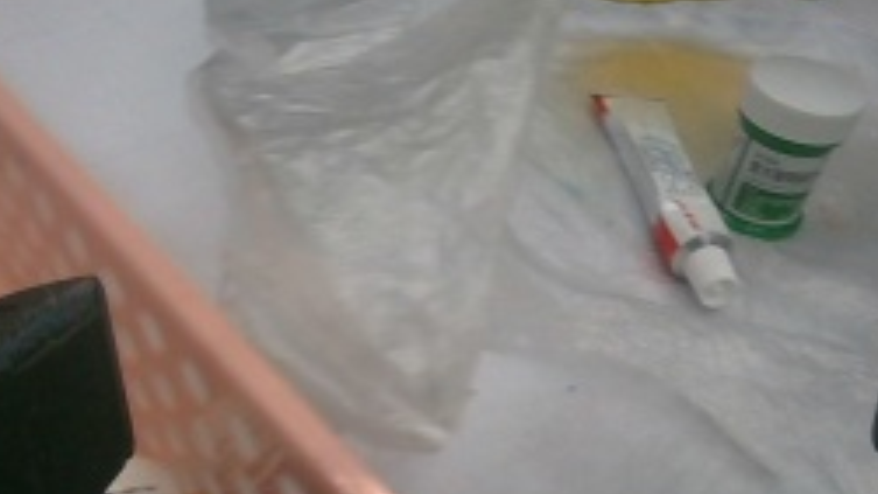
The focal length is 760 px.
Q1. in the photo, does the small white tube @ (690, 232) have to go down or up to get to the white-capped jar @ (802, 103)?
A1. Up

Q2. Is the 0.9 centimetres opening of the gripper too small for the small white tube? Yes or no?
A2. Yes

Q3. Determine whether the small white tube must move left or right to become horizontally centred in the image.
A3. Left

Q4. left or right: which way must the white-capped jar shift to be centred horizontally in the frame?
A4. Left

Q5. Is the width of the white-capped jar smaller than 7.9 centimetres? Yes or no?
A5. Yes

